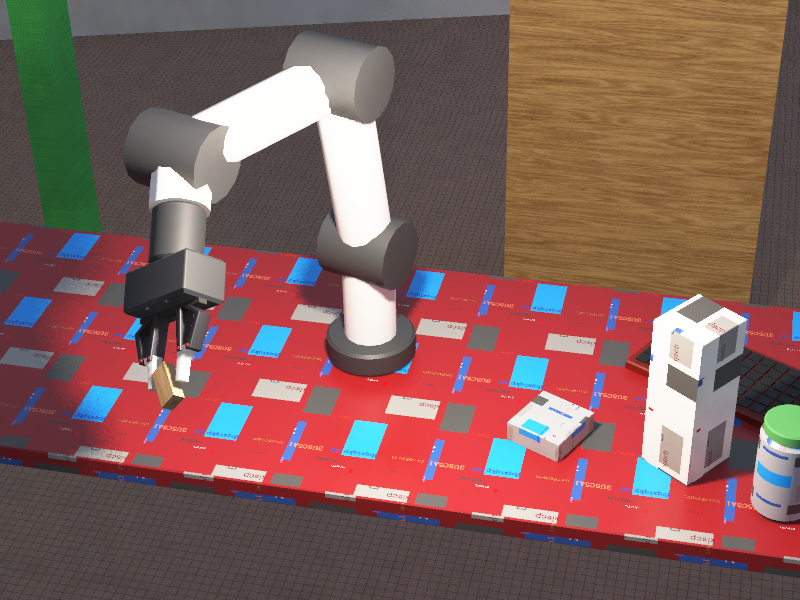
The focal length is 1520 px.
Compare the box at [693, 388] with the spot at pixel [225, 80]: which one is closer to the camera?
the box at [693, 388]
At what distance from the camera does the block at [167, 386] appear? A rough figure will do.
~5 feet
Find the distance between the spot at pixel [23, 194] and the camera. A rough figure will do.
~14 feet
Please tell me the depth of the spot at pixel [385, 205] as seen from the camera. A rough figure will do.
~6 feet
Depth of the spot at pixel [673, 392] from the viewer? A rough figure will do.
~6 feet
distance camera the spot at pixel [331, 81]
A rough figure will do.
~6 feet
Along the viewing direction, how far away is the spot at pixel [393, 344]? A rough figure will do.
~7 feet
